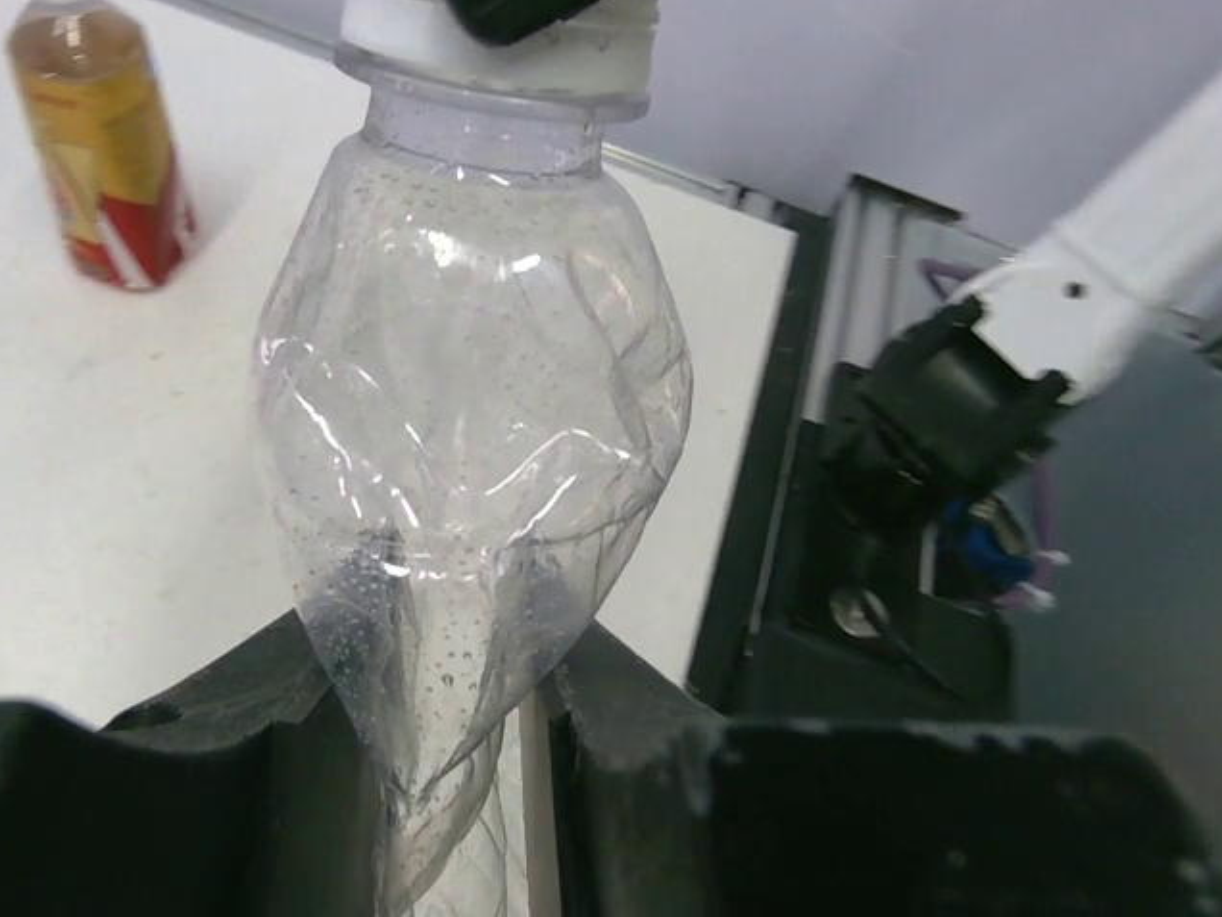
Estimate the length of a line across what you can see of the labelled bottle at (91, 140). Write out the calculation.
True span ≈ 6.5 cm
Edges: (39, 156), (165, 120)
Apparent span = sqrt((165 - 39)^2 + (156 - 120)^2) = 131 px
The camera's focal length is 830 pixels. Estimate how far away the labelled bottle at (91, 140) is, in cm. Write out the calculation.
Depth = focal length * true span / apparent span = 830 * 6.5 / 131 = 41.2 cm
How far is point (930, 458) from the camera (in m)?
0.390
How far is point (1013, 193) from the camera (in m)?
0.624
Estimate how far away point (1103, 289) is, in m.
0.325
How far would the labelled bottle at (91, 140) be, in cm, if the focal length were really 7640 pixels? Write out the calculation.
Depth = focal length * true span / apparent span = 7640 * 6.5 / 131 = 379.1 cm
